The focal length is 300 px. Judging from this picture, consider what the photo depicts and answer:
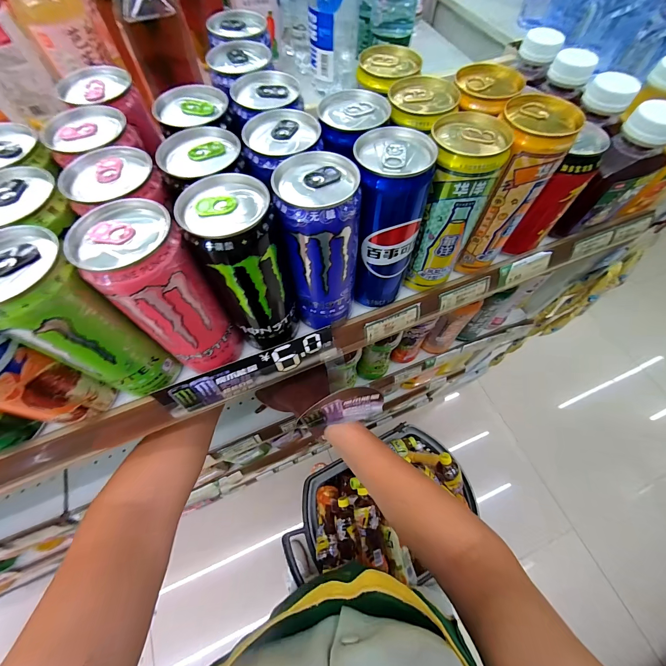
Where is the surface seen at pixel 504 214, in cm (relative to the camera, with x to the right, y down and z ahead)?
(14.4, -10.0, 25.1)

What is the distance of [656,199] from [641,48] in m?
0.203

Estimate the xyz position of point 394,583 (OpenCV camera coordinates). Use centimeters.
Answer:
(5.1, 20.8, 24.8)

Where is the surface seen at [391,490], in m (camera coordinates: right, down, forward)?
(0.068, 0.184, 0.347)

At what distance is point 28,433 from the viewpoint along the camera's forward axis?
24.7cm

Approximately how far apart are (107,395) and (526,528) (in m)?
2.138

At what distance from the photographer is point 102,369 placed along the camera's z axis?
21.2 centimetres

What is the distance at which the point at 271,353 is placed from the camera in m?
0.273

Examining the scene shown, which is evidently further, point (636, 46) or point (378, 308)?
point (636, 46)

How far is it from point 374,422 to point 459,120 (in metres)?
1.141

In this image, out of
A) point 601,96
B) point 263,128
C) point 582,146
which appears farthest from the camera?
point 601,96

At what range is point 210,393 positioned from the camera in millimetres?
279

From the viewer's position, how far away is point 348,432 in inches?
14.43

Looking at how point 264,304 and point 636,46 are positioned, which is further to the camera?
point 636,46

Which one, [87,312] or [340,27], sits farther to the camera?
[340,27]

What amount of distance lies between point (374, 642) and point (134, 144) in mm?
421

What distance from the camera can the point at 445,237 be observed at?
0.247m

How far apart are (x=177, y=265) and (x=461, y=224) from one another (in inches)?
8.16

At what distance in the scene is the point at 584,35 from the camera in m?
0.424

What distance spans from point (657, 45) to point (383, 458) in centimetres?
59.1

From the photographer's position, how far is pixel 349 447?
36.8cm

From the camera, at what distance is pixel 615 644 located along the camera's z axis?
1.242m

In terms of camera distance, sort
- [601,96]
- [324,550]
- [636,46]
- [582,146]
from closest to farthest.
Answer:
[582,146] → [601,96] → [636,46] → [324,550]
